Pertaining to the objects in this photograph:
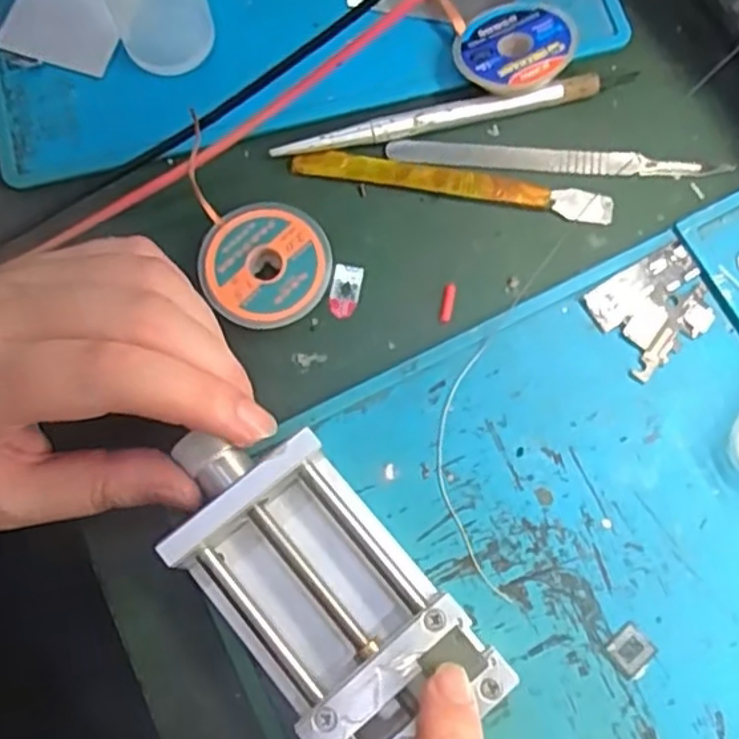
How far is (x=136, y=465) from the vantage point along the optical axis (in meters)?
0.231

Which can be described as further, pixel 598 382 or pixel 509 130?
pixel 509 130

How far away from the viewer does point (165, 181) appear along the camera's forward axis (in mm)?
265

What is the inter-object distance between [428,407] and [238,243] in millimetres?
89

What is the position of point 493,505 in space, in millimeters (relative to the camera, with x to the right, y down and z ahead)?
(42, 46, 254)

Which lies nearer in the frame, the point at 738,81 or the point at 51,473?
the point at 51,473

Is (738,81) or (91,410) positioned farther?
(738,81)

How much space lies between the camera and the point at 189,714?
0.239 metres

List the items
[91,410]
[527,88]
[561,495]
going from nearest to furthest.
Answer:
[91,410] < [561,495] < [527,88]

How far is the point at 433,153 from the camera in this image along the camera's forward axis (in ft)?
0.954

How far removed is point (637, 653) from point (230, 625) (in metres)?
0.131

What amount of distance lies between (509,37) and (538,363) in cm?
12.7

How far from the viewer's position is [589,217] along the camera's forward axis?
11.22 inches

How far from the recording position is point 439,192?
286 millimetres

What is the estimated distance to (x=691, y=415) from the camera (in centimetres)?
26.0

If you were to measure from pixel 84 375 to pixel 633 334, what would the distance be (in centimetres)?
18.3

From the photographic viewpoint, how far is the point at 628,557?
24.9cm

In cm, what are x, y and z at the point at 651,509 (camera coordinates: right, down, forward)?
(9.6, 4.7, 25.3)

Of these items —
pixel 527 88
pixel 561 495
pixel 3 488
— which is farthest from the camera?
pixel 527 88

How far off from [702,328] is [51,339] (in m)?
0.215

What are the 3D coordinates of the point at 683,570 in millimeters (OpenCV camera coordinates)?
(104, 67, 247)

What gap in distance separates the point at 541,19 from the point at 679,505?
18.8cm

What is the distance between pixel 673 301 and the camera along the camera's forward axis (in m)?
0.271
